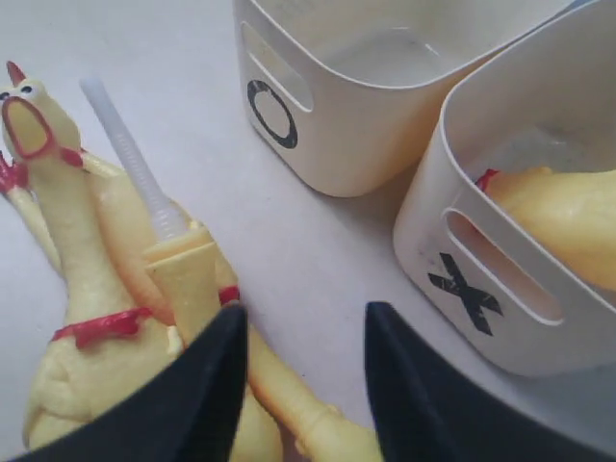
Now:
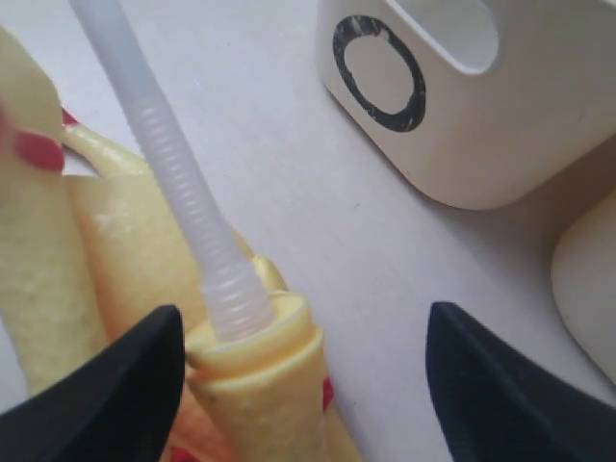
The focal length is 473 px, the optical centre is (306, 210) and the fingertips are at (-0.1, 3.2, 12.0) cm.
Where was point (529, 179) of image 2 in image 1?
[363, 172]
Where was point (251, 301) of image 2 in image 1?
[174, 225]
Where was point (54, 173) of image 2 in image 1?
[78, 168]
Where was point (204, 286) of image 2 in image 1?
[151, 219]
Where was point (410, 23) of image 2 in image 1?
[277, 85]
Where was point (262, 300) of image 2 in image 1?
[182, 226]
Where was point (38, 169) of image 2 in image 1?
[70, 166]
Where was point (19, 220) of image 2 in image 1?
[62, 190]
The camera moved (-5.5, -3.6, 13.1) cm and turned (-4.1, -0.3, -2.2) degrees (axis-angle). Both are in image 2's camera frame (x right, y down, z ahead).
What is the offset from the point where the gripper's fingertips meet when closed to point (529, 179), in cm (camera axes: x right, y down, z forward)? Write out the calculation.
In image 1: (363, 172)
Lens distortion: small
With the camera's turn undone = (363, 172) rotated by (4.1, 0.3, 2.2) degrees = (368, 140)
Parallax in x = 368 − 529 = -161 px
Pixels from centre = 368 − 306 = 62 px
Depth = (focal length × move right − pixels from centre × move ahead) / parallax = (473 × (-5.5) − 62 × 13.1) / (-161) = (-2601.5 − 812.2) / (-161) = -3413.7 / (-161) = 21.2 cm
Right of the camera = (x − centre x) × depth / focal length = (529 − 306) × 21.2 / 473 = 10.0 cm
Down from the camera = (y − centre y) × depth / focal length = (179 − 210) × 21.2 / 473 = -1.4 cm
From the fingertips = (right, down, depth) − fingertips = (10.0, -1.4, 21.2) − (-0.1, 3.2, 12.0) = (10.1, -4.6, 9.2) cm
Between the fingers? no
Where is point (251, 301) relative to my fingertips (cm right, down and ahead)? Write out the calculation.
In image 1: (174, 225)
Lens distortion: small
With the camera's turn undone = (174, 225) rotated by (4.1, 0.3, 2.2) degrees = (177, 186)
Parallax in y = 186 − 301 = -115 px
Pixels from centre = 186 − 210 = -24 px
Depth = (focal length × move down − pixels from centre × move ahead) / parallax = (473 × (-3.6) − (-24) × 13.1) / (-115) = (-1702.8 − (-314.4)) / (-115) = -1388.4 / (-115) = 12.1 cm
Right of the camera = (x − centre x) × depth / focal length = (251 − 306) × 12.1 / 473 = -1.4 cm
Down from the camera = (y − centre y) × depth / focal length = (301 − 210) × 12.1 / 473 = 2.3 cm
From the fingertips = (right, down, depth) − fingertips = (-1.4, 2.3, 12.1) − (-0.1, 3.2, 12.0) = (-1.3, -0.9, 0.1) cm
Between the fingers? yes
